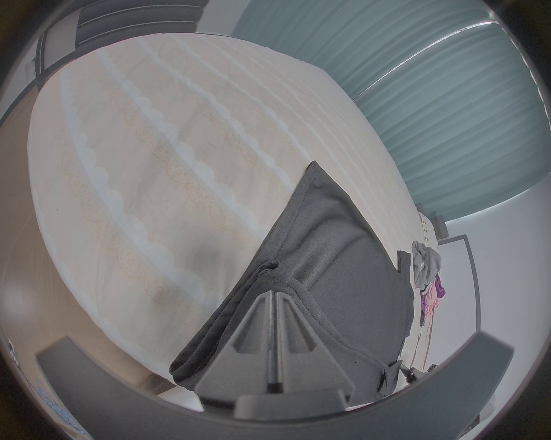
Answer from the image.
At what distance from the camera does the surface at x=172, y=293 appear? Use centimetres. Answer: about 9.1 centimetres
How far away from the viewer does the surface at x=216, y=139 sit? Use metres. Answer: about 0.145 metres
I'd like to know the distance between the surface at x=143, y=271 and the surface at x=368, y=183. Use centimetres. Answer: about 47.0 centimetres
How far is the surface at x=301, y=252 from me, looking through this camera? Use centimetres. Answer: about 16.3 centimetres
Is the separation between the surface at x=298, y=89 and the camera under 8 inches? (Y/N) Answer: N
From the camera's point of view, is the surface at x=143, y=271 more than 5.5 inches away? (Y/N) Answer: N
